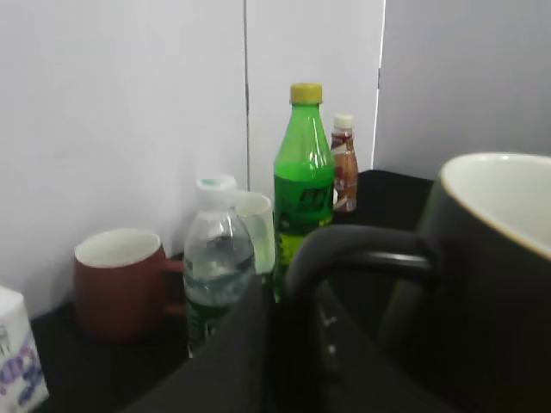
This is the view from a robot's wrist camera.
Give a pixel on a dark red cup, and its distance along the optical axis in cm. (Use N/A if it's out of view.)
(116, 280), 36.5 centimeters
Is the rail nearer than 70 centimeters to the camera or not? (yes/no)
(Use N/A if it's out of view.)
N/A
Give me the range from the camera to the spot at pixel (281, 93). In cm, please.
67.5 centimeters
